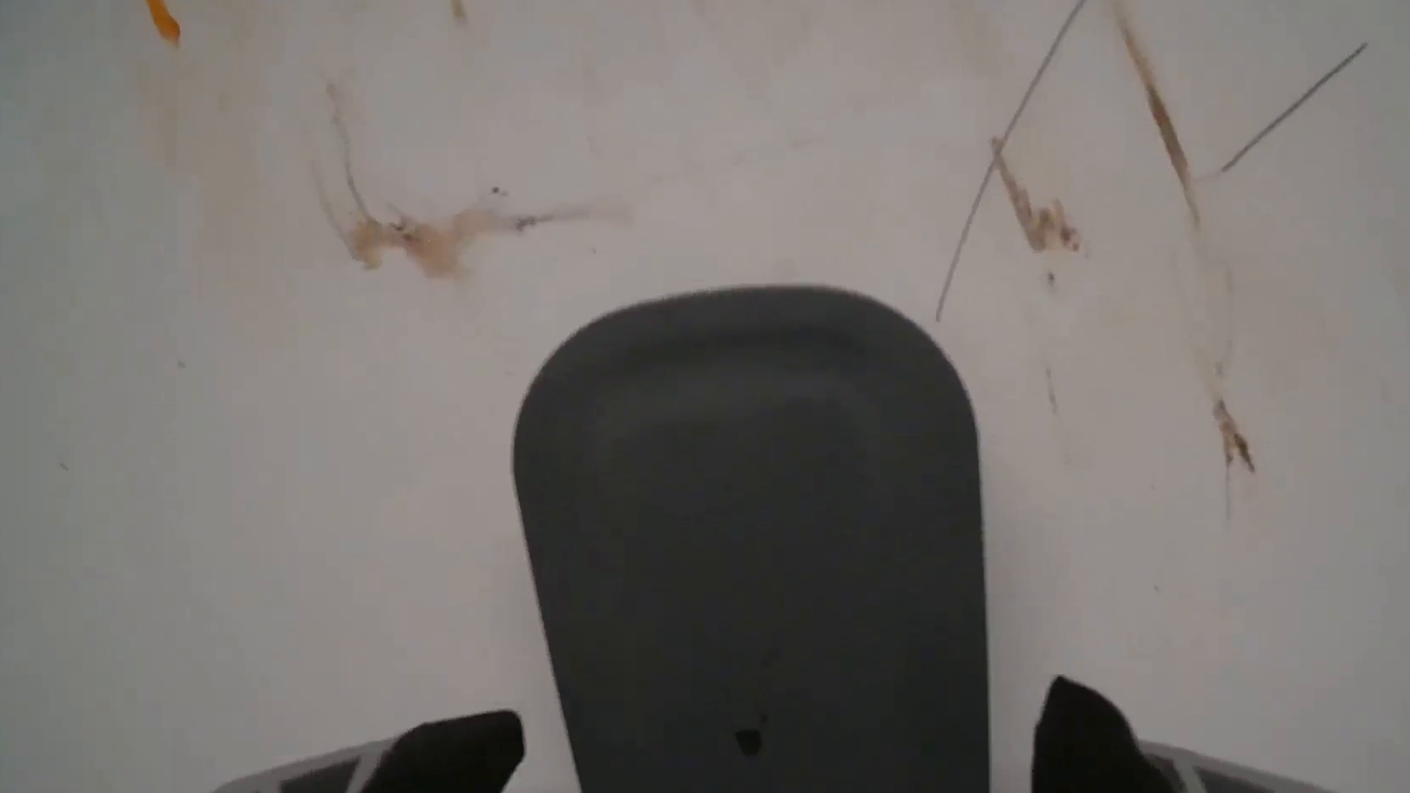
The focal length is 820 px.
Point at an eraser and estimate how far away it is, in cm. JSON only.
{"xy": [753, 670], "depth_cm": 10.8}
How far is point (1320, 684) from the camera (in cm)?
13.2
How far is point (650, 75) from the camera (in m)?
0.106
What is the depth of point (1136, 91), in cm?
10.4
